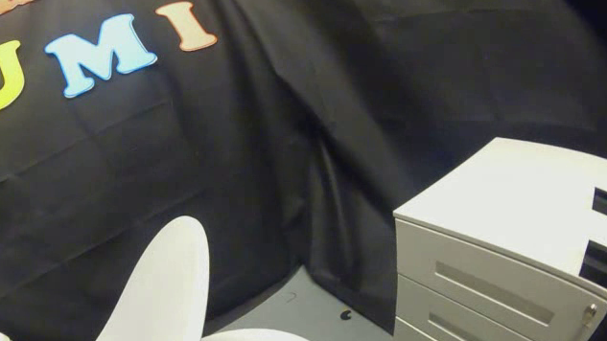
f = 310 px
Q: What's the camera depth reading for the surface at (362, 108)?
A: Approximately 43.2 inches
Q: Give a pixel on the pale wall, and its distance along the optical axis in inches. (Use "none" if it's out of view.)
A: none
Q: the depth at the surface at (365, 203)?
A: Approximately 46.7 inches
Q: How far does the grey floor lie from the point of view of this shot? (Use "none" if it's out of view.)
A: Approximately 35.0 inches
